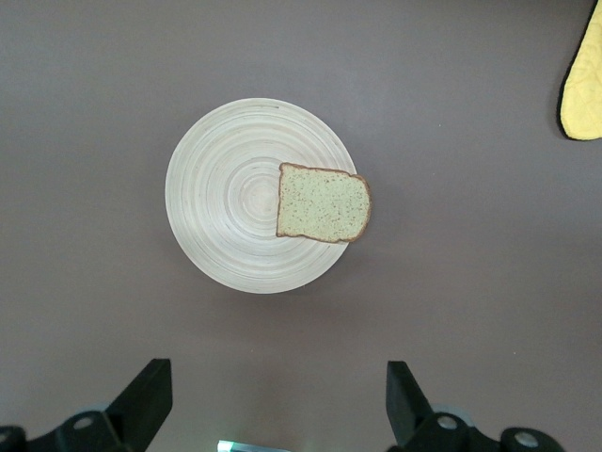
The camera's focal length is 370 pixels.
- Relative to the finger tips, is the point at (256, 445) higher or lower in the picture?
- lower
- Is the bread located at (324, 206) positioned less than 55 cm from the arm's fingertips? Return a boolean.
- true
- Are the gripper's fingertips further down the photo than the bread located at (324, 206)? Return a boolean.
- true
